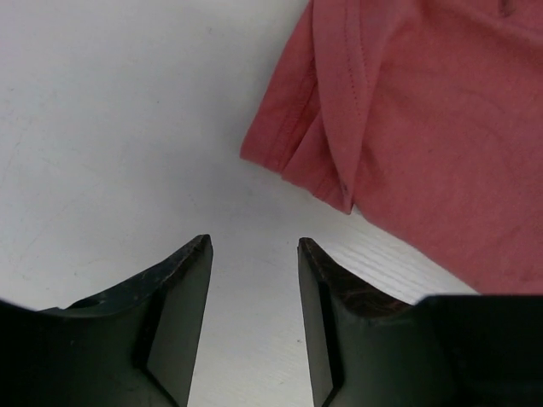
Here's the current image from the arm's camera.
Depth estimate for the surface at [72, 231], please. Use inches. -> about 8.0 inches
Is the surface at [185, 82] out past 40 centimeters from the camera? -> nope
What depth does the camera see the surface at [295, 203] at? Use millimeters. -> about 180 millimeters
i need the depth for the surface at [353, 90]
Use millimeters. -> about 132 millimeters
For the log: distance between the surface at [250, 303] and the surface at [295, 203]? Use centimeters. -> about 6.7 centimeters
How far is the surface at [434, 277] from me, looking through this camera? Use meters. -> about 0.180 meters
